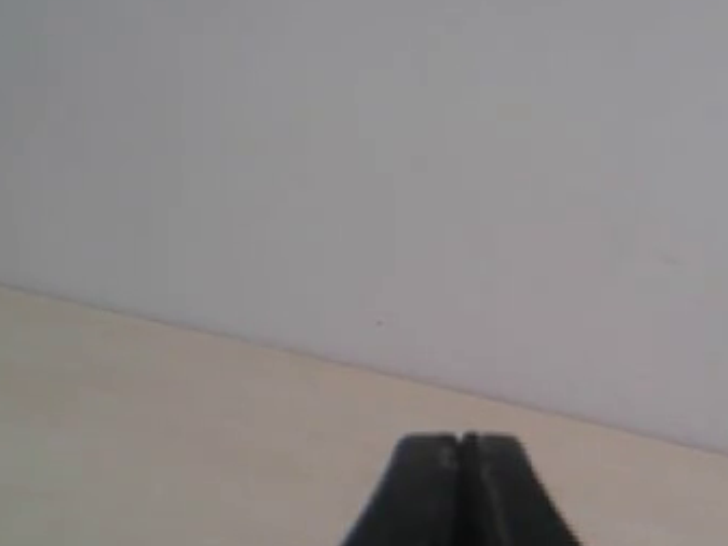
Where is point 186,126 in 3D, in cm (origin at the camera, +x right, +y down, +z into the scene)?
(-10.8, -9.0, 65.9)

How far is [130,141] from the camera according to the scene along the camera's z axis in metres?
0.668

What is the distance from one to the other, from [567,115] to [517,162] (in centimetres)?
4.2

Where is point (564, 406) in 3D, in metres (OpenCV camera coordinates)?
(0.134, 0.089, 0.704)

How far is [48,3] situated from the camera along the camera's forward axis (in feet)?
2.098

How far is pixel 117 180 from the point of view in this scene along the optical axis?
0.681 m

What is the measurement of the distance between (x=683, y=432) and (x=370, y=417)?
0.704 feet

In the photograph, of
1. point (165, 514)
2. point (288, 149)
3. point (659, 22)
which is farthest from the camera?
point (288, 149)

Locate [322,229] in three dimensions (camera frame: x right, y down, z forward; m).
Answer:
(-0.026, -0.027, 0.675)

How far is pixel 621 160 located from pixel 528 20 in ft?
0.336

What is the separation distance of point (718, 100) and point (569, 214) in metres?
0.112

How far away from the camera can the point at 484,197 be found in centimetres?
65.1

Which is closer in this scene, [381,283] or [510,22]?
[510,22]

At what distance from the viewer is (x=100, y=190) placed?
0.686 m

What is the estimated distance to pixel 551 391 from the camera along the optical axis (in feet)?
2.297

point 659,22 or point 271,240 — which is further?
point 271,240

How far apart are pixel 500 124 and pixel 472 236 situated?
75mm

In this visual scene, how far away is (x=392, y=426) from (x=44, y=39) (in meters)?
0.310

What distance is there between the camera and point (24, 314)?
27.43 inches

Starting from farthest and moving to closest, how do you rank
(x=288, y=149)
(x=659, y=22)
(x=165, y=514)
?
(x=288, y=149) > (x=659, y=22) > (x=165, y=514)

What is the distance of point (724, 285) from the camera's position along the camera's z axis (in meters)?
0.653

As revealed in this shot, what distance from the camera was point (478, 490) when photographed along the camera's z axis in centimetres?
10.0

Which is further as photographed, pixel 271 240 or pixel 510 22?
pixel 271 240
